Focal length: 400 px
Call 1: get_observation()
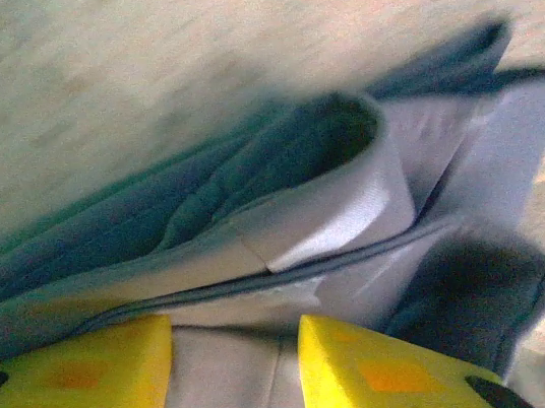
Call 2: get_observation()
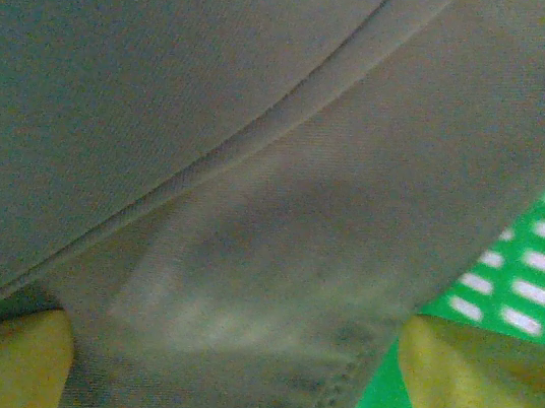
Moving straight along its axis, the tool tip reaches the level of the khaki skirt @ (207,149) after 0.8 centimetres.
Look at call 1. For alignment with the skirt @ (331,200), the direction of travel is right.
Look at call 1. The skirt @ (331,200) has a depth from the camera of 8.4 centimetres.
